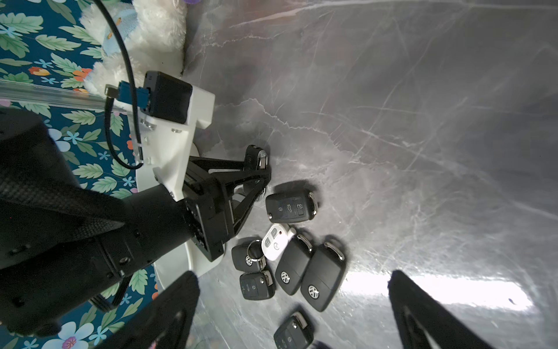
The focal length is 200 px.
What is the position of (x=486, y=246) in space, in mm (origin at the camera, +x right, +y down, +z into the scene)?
(134, 48, 130)

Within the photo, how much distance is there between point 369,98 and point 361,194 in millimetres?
79

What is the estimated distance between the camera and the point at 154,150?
155 millimetres

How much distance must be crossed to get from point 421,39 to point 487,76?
1.91 inches

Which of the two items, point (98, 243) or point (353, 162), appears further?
point (353, 162)

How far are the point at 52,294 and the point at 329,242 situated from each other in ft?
0.66

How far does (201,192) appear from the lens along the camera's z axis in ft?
0.52

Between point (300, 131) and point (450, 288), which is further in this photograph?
point (300, 131)

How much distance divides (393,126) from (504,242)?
0.10 metres

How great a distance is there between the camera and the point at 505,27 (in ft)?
0.39

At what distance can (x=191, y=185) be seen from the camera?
15.9 centimetres

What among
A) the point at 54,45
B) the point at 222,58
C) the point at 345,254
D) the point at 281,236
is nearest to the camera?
the point at 345,254

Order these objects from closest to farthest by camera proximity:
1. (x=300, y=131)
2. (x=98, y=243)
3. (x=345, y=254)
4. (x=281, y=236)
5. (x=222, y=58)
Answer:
(x=98, y=243)
(x=345, y=254)
(x=300, y=131)
(x=281, y=236)
(x=222, y=58)

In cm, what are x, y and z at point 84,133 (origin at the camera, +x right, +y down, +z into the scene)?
(-62.4, -10.7, 60.4)

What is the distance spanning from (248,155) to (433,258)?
0.20 m

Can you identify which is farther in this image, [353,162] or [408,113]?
[353,162]

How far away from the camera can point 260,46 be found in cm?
24.3

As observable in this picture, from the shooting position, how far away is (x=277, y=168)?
240 millimetres

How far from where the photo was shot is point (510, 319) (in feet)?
0.41

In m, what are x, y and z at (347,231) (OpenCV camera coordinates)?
(0.061, 0.055, 0.191)

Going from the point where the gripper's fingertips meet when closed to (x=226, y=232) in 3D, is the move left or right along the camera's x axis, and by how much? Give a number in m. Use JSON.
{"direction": "left", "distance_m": 0.052}

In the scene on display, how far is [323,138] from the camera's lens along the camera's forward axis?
199 mm

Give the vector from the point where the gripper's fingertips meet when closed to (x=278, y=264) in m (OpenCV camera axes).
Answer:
(-0.008, 0.053, 0.138)

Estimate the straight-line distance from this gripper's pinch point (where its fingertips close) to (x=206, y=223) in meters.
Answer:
0.09

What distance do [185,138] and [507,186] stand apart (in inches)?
8.63

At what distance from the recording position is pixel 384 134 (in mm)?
164

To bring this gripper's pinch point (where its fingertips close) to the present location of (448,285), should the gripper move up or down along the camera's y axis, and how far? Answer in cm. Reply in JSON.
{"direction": "down", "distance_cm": 2.9}
